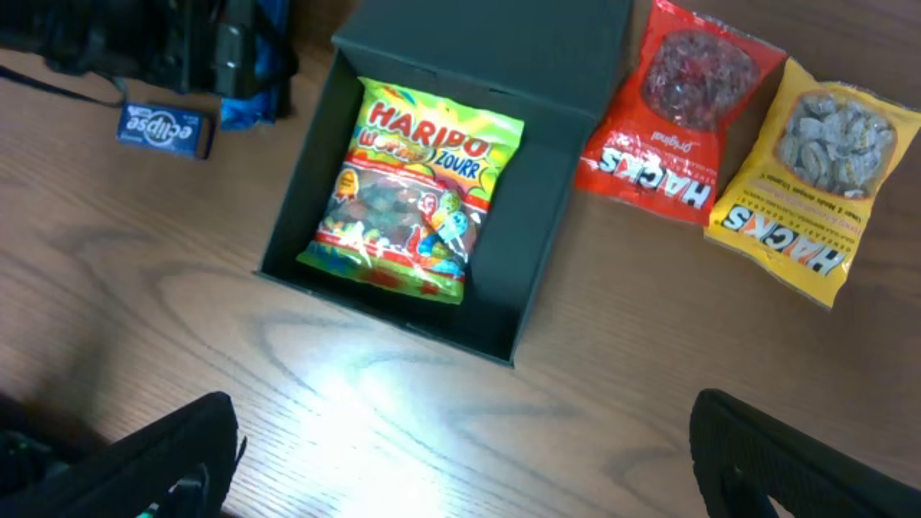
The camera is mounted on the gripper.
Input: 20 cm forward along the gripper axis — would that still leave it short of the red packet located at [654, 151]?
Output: yes
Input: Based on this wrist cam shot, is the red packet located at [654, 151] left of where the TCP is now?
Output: no
